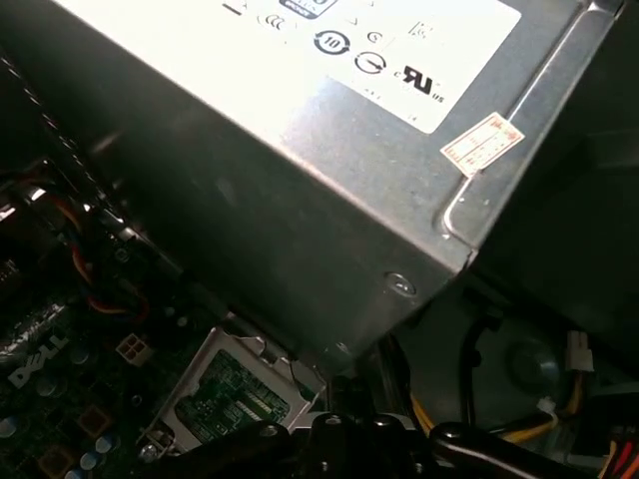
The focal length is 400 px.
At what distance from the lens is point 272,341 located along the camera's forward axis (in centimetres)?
18.7

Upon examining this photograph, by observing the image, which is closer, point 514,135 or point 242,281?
point 514,135

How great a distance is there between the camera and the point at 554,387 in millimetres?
199

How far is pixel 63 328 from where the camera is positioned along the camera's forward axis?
0.589 feet

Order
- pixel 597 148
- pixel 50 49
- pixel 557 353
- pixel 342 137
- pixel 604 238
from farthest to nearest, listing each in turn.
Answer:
1. pixel 557 353
2. pixel 604 238
3. pixel 597 148
4. pixel 50 49
5. pixel 342 137

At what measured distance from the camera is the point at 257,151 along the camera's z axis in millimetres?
65

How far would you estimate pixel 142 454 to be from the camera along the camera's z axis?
0.529 ft

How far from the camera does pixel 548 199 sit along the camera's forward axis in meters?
0.157

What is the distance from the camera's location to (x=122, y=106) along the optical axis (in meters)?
0.089

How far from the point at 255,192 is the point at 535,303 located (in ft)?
0.616

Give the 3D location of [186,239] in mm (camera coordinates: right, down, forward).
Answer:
(-52, -2, 152)

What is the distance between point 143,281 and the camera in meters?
0.193

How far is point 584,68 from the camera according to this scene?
7.7 cm

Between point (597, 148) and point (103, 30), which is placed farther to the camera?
point (597, 148)

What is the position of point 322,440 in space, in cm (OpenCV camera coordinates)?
(0.1, 4.8, 9.7)

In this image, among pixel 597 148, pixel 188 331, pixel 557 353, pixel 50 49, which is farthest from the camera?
pixel 557 353

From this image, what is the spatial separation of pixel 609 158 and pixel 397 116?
0.106 meters

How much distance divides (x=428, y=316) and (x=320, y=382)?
68mm

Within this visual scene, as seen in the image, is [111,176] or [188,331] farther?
[188,331]

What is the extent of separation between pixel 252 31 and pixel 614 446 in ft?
0.625

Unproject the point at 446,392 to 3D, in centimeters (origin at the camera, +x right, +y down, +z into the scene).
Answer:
(6.4, 7.4, 19.7)

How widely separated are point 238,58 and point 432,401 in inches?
7.16
